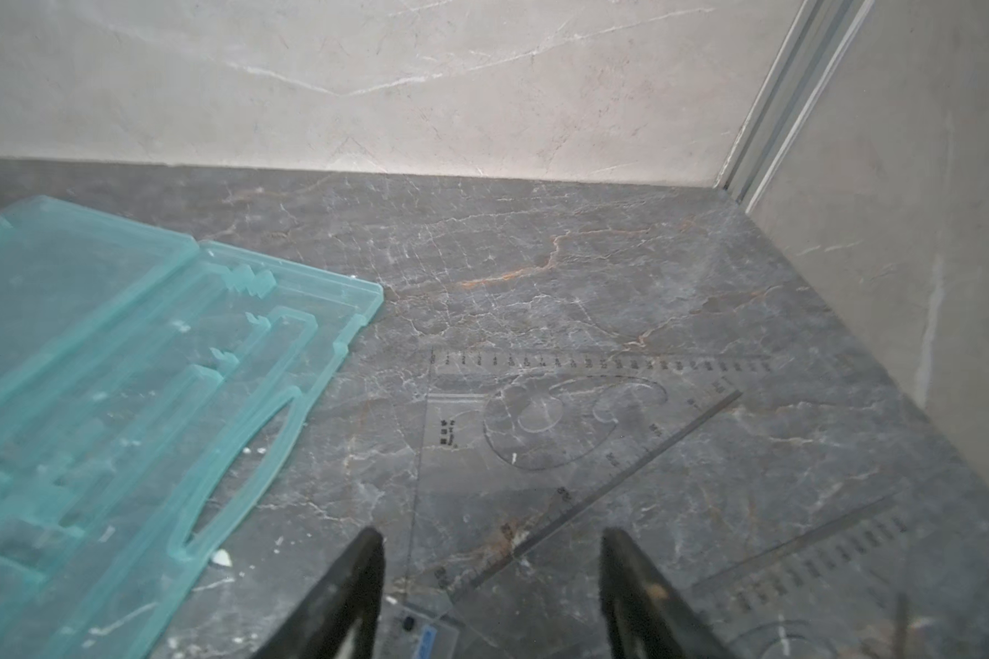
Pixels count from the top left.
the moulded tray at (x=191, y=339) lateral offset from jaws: left 0.189m
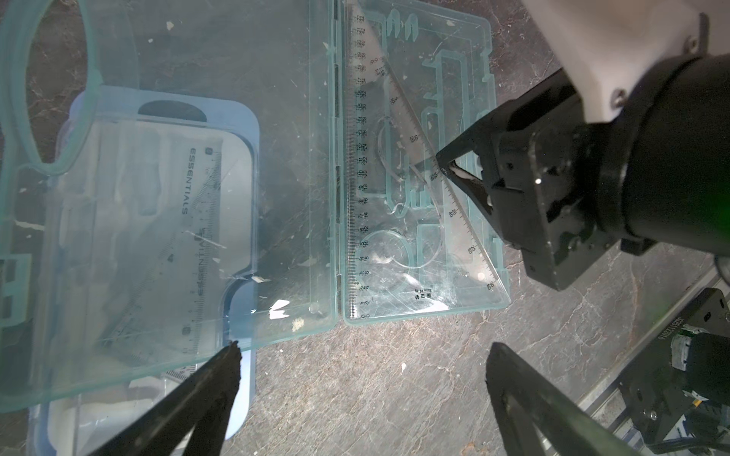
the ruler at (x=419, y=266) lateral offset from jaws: right 0.046m
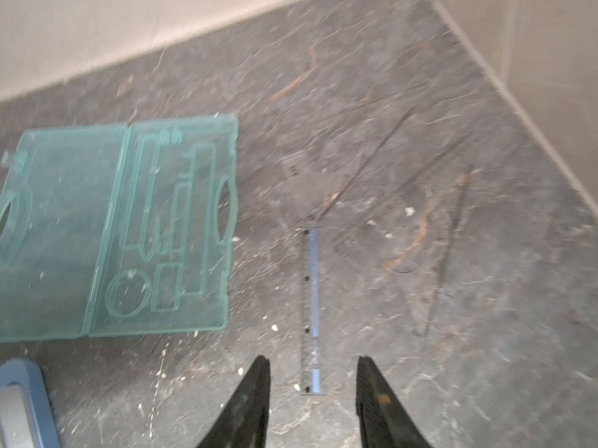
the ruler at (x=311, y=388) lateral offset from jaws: left 0.006m
